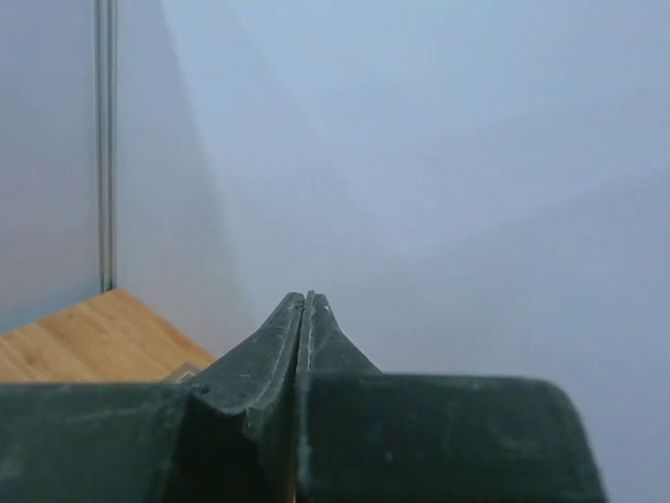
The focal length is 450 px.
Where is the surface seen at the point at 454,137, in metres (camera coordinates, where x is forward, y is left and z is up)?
(0.596, -0.157, 0.150)

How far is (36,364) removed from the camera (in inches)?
34.80

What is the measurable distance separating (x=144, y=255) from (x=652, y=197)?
96.8 cm

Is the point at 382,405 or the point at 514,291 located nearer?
the point at 382,405

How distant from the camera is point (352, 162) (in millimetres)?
686

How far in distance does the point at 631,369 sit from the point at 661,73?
13.56 inches

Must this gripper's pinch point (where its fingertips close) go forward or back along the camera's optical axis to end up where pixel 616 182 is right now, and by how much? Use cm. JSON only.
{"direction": "forward", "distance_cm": 36.7}

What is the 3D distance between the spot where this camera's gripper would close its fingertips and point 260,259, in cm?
71.3

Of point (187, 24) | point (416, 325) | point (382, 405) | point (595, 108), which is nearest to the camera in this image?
point (382, 405)

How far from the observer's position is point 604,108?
50.1cm

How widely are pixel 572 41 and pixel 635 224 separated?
21.7cm

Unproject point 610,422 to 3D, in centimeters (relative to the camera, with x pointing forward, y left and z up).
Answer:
(59.9, -36.1, -22.5)

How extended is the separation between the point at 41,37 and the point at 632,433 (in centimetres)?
112.5

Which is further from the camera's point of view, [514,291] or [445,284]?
[445,284]

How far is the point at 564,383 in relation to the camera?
615 millimetres

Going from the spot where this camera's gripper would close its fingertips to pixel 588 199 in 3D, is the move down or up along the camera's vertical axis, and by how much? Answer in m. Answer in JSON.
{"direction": "up", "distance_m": 0.078}

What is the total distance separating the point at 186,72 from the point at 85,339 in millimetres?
612

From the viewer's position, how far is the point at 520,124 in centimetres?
55.0

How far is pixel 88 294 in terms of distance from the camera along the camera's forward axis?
3.685ft

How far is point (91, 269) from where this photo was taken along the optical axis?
3.610 feet

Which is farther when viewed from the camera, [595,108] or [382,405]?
[595,108]

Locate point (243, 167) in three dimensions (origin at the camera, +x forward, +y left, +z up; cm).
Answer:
(80.3, 16.6, 15.2)

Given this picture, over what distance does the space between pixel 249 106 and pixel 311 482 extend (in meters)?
0.78

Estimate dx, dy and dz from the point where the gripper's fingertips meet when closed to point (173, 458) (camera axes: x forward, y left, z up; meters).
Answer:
(-0.112, 0.002, 0.000)

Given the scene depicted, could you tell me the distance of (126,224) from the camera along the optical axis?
1.05m

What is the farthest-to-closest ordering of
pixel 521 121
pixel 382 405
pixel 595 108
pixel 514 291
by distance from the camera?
pixel 514 291 > pixel 521 121 > pixel 595 108 > pixel 382 405

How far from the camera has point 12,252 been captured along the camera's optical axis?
0.91m
